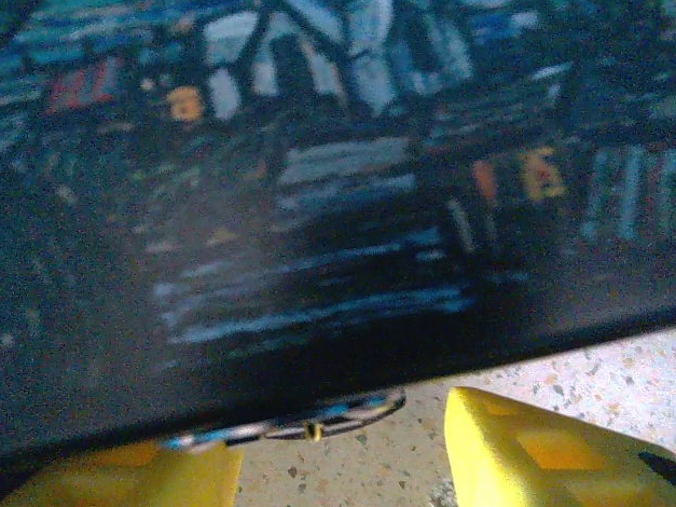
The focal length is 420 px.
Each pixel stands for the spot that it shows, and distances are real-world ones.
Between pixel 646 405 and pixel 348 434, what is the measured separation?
0.079 metres

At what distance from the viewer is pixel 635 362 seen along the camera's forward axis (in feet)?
0.368

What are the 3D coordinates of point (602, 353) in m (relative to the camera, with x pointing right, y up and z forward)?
(0.072, -0.027, 0.113)

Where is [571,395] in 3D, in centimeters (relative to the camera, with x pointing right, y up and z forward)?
(6.2, -3.8, 11.1)

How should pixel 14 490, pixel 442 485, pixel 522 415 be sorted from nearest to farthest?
pixel 14 490, pixel 522 415, pixel 442 485

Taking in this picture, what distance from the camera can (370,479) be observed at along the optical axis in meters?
0.108

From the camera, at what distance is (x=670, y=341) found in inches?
4.45

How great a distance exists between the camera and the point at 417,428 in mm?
110

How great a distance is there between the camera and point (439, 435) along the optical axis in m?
0.110

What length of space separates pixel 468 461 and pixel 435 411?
0.110ft

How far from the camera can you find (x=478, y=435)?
0.073 m

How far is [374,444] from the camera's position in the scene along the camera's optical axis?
11.0cm

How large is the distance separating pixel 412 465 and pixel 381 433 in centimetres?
1.1

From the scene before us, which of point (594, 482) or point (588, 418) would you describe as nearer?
point (594, 482)

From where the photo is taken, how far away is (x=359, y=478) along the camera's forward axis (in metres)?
0.108

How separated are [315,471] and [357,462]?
0.44 inches

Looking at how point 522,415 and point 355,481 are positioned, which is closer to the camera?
point 522,415
